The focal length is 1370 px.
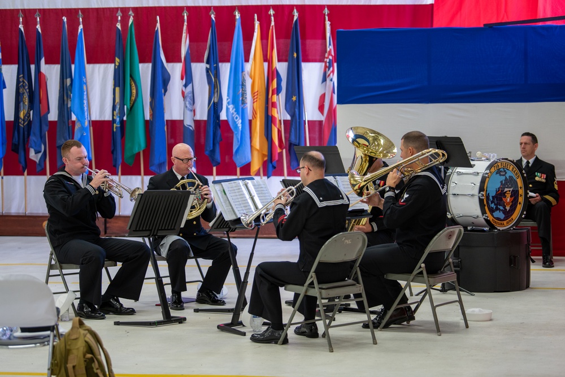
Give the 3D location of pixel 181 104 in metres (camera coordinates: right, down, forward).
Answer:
(-1.74, -1.44, 23.58)

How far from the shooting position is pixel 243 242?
71.9 ft

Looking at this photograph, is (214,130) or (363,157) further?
(214,130)

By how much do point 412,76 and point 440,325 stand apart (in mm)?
7493

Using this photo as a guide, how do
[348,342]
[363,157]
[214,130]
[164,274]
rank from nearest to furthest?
[348,342], [363,157], [164,274], [214,130]

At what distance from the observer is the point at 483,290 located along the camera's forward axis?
14250 millimetres

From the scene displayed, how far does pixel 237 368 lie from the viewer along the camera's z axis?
9187 millimetres

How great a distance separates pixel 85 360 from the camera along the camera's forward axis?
7.04 m

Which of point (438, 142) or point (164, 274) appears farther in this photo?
point (164, 274)

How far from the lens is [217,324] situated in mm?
11836

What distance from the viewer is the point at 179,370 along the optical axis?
9.12 meters

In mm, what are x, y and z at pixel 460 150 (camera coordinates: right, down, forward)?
(1757, -380, 13539)

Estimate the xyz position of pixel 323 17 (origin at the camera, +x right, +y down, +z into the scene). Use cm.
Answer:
(69, -287, 2300)

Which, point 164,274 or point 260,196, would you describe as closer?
point 260,196

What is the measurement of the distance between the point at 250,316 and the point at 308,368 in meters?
2.18

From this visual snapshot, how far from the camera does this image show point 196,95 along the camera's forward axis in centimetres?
2350

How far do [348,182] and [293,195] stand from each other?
112cm

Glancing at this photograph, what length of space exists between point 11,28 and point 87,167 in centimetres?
1187

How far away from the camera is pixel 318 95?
23094 mm

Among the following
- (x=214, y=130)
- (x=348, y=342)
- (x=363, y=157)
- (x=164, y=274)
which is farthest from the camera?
(x=214, y=130)

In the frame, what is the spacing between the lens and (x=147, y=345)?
1037 centimetres

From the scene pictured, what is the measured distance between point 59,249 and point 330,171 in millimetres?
2764

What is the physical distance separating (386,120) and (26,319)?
11565 mm
